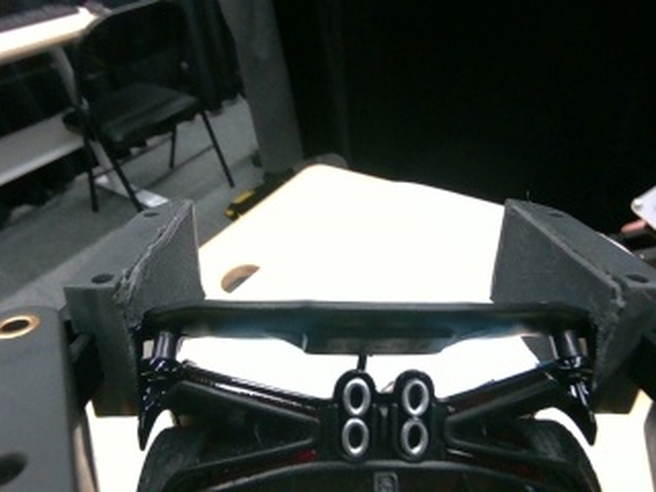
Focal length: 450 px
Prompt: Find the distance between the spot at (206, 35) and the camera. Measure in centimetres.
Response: 223.5cm.

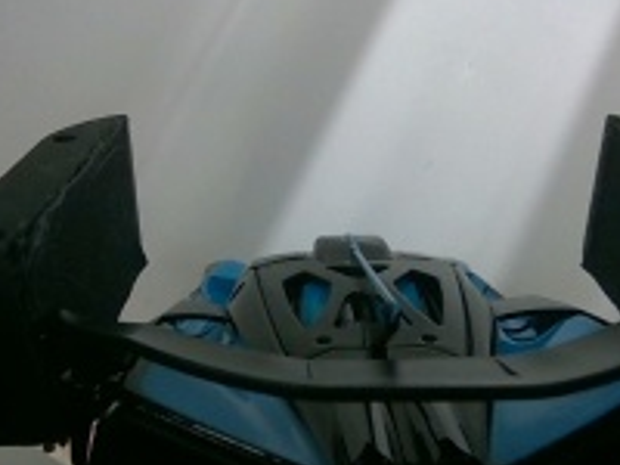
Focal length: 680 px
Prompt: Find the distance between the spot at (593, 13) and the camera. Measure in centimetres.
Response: 22.0cm.

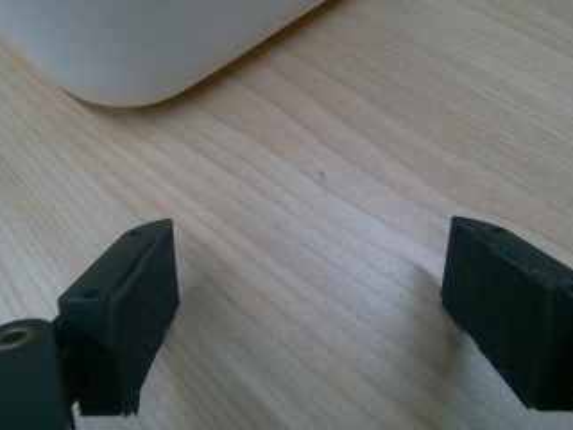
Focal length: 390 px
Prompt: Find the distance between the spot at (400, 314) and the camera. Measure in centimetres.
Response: 11.2cm.

